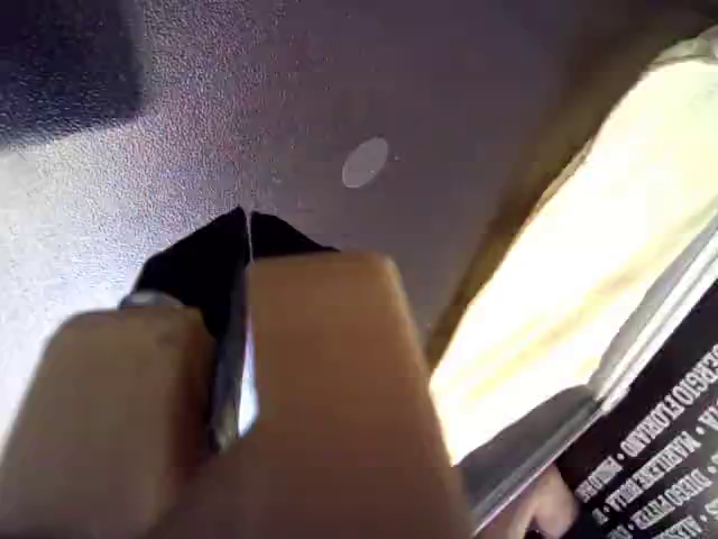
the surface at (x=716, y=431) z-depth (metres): 0.76
